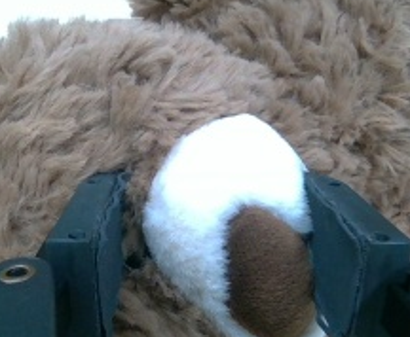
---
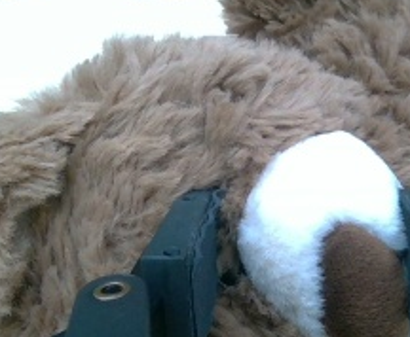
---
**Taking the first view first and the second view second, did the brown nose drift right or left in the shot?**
Right

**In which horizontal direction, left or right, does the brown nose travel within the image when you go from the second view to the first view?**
Left

